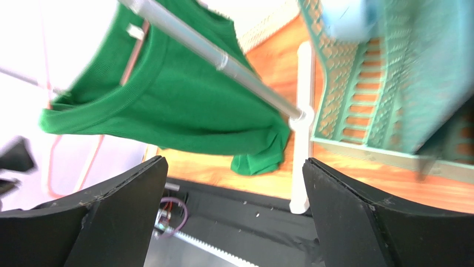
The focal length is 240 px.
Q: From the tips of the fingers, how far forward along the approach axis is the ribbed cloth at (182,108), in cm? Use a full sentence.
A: The fingertips would draw even with the ribbed cloth at (182,108) after a forward move of 17.5 centimeters.
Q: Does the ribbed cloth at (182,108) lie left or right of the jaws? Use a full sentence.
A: For alignment with the ribbed cloth at (182,108), the direction of travel is left.
